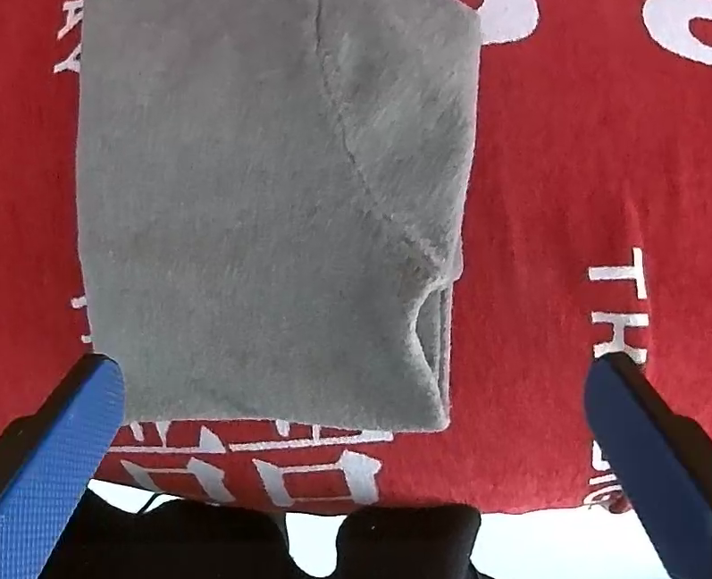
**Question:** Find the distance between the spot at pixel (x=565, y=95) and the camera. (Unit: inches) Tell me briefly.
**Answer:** Depth: 12.7 inches.

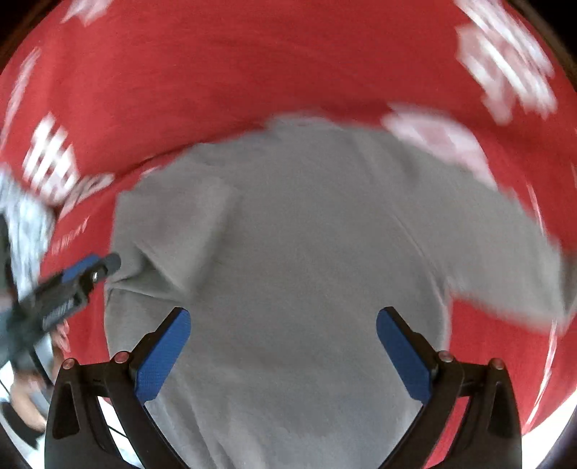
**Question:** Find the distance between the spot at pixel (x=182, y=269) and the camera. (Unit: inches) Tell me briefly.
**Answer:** Depth: 8.4 inches.

